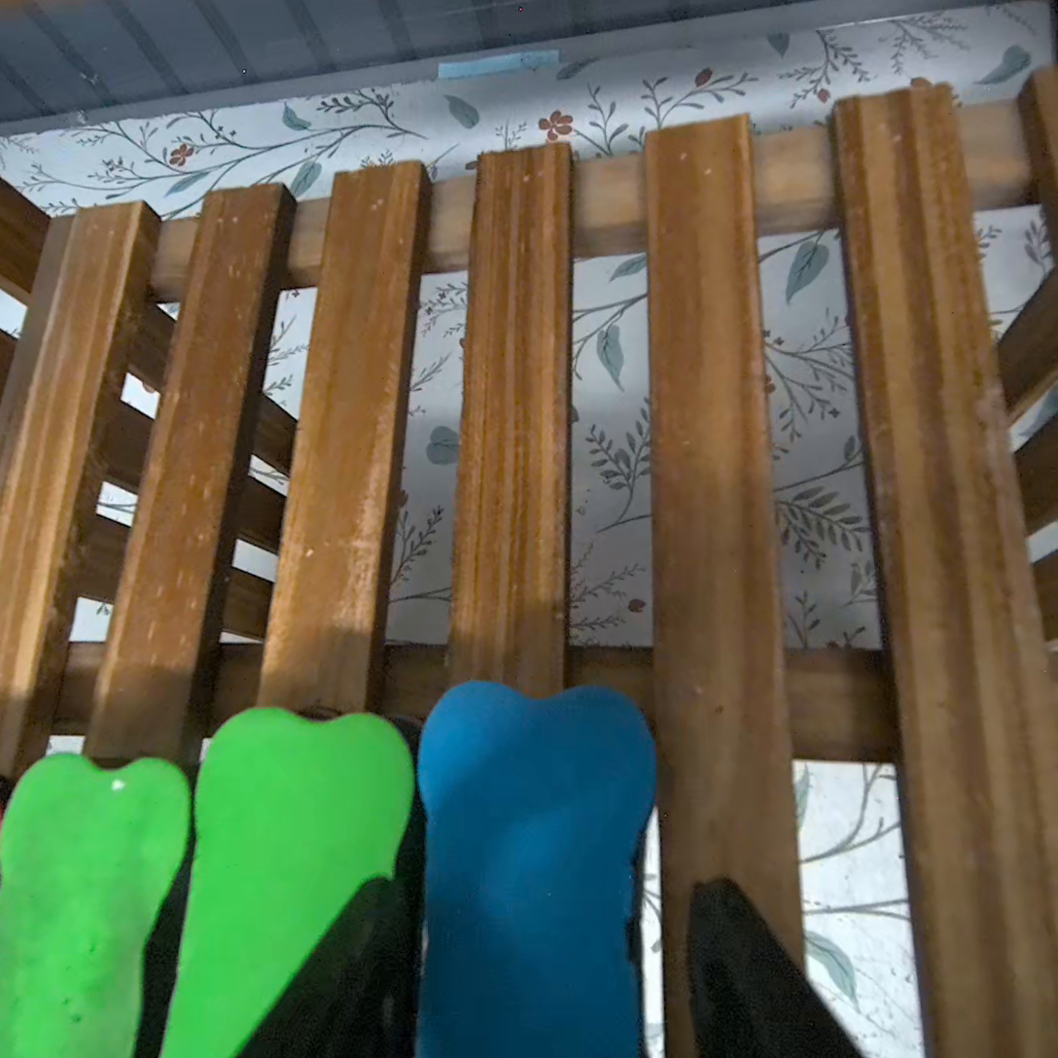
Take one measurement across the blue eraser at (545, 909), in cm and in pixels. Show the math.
Physical size ≈ 3.2 cm
Opposite edges: (425, 908), (637, 910)
Size in pixels = sqrt((637 - 425)^2 + (910 - 908)^2) = 212 px
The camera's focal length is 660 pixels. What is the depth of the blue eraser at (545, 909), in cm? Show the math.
Distance = focal length * physical size / size in pixels = 660 * 3.2 / 212 = 10.0 cm
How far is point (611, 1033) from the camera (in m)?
0.092
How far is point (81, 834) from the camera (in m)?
0.114
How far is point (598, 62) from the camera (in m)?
0.369
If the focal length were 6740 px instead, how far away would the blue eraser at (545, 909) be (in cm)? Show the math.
Distance = focal length * physical size / size in pixels = 6740 * 3.2 / 212 = 101.7 cm
